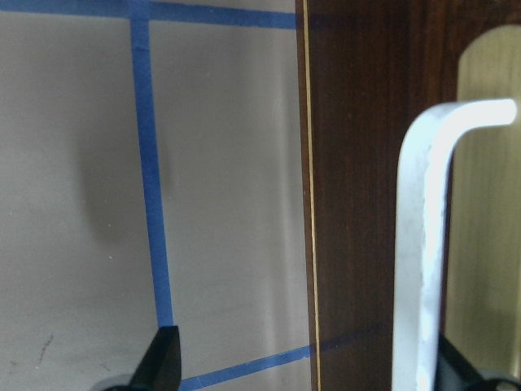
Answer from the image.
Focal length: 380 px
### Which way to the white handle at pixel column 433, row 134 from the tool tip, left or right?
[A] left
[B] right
B

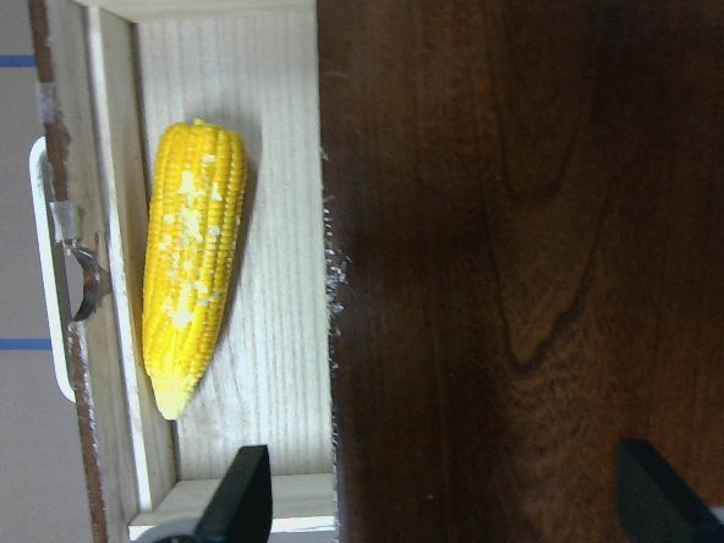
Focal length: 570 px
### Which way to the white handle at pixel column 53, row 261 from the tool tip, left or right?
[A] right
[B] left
B

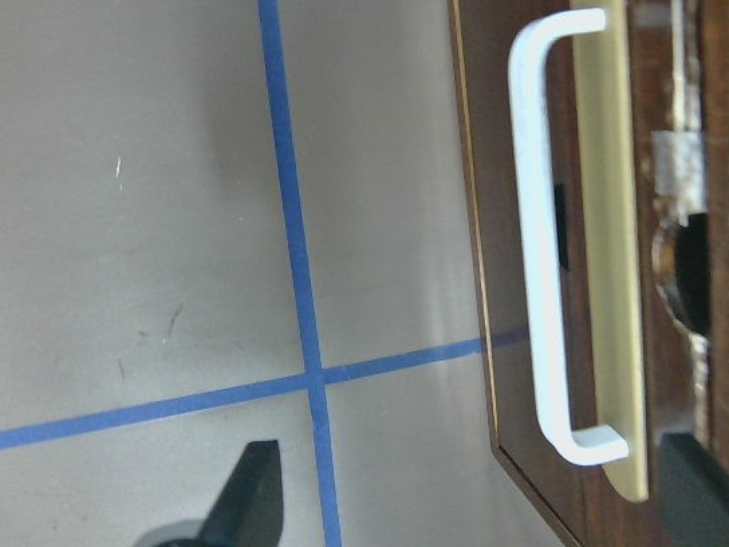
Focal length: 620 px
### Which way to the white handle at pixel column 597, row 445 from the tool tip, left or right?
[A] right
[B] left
A

